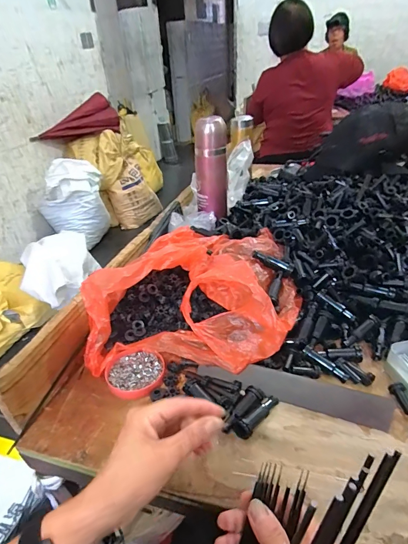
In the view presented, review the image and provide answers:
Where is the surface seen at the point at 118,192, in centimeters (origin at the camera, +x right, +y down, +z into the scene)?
(-68.2, -60.6, 281.6)

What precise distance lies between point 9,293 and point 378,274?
1816 millimetres

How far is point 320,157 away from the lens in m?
0.80

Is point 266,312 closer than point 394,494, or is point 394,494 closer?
point 394,494

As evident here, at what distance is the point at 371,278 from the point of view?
1.782 feet

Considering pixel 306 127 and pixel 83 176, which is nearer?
pixel 306 127

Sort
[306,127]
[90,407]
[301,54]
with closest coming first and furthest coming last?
[90,407] < [301,54] < [306,127]

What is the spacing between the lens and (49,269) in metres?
1.80

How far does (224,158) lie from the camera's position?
2.373 feet

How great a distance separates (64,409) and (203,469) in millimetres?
199

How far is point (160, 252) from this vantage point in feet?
1.62

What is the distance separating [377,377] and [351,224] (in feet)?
0.89

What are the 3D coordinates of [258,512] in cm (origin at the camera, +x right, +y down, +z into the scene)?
(4.5, 20.0, 25.6)

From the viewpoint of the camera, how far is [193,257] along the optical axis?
508mm

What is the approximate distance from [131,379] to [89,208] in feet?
7.48

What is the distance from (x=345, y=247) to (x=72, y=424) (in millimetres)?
504

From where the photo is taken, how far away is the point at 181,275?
0.60 metres

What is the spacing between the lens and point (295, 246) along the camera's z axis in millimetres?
580

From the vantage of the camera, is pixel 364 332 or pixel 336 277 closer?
pixel 364 332

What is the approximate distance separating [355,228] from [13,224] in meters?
2.58

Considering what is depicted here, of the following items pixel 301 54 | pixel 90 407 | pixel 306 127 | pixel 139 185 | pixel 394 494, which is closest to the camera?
pixel 394 494

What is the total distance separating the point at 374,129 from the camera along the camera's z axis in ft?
2.36

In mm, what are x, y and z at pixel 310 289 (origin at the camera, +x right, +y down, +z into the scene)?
(170, 33, 546)
